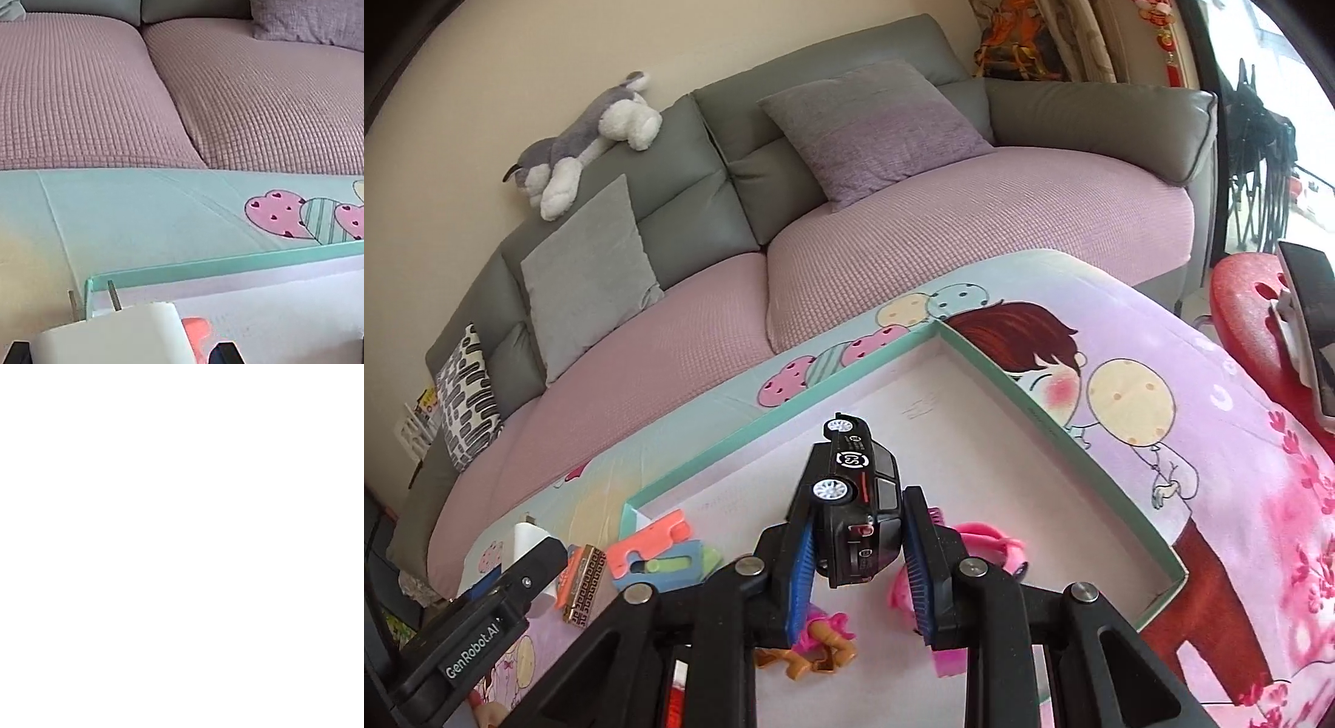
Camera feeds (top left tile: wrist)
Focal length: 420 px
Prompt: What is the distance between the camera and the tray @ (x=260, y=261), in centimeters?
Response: Measured from the camera, the tray @ (x=260, y=261) is 26.1 centimetres away.

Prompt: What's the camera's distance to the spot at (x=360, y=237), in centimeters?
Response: The spot at (x=360, y=237) has a depth from the camera of 33.4 centimetres.

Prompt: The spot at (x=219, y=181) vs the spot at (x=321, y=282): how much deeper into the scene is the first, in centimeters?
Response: Depth-wise, the spot at (x=219, y=181) exceeds the spot at (x=321, y=282) by 8.6 centimetres.

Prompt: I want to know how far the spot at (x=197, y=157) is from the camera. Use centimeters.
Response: The distance from the camera to the spot at (x=197, y=157) comes out to 46.8 centimetres.

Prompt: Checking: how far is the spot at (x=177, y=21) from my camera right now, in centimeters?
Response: From where the picture was taken, the spot at (x=177, y=21) is about 85.1 centimetres away.

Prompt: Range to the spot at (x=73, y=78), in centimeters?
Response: Measured from the camera, the spot at (x=73, y=78) is 50.9 centimetres away.

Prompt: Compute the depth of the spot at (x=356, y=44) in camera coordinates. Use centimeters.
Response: Relative to the camera, the spot at (x=356, y=44) sits at a depth of 81.0 centimetres.

